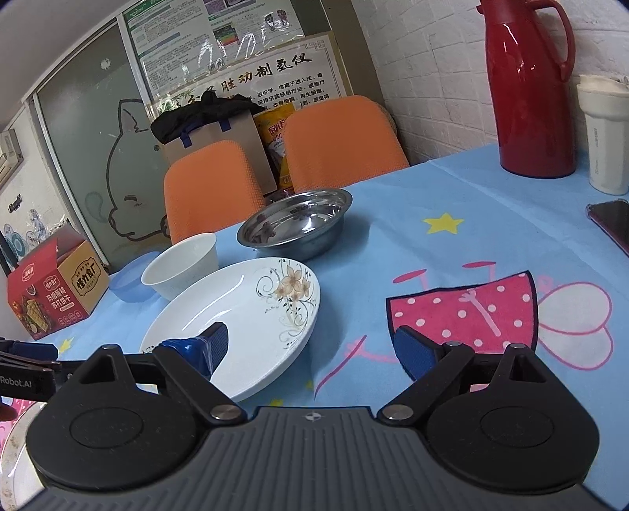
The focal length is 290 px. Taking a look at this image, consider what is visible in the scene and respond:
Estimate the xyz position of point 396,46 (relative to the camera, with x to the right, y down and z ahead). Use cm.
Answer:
(28.6, -73.6, 81.4)

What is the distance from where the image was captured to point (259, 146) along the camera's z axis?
3.644 feet

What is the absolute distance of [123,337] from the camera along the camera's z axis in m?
0.312

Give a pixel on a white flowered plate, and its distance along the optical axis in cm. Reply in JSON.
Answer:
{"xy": [244, 311], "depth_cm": 28.1}

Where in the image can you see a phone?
[613, 220]

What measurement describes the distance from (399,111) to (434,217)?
96.8 cm

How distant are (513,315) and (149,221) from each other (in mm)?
1684

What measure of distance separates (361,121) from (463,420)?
944 mm

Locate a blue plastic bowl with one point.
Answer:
[130,283]

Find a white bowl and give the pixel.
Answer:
(181, 267)

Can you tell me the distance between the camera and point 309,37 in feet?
3.432

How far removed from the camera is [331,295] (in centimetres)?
26.5

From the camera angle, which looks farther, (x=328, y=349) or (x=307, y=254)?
(x=307, y=254)

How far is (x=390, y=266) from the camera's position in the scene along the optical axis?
272mm

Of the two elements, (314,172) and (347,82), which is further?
(347,82)

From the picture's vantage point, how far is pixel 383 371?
0.177m

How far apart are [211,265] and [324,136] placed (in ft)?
2.230

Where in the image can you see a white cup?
[606,134]

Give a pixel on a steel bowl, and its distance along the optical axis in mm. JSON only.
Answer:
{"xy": [299, 224], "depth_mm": 373}

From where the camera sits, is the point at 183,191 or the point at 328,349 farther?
the point at 183,191

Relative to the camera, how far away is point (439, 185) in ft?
1.287

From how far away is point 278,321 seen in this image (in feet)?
0.819

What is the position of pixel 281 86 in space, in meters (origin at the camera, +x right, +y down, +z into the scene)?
(-0.151, -0.762, 1.166)
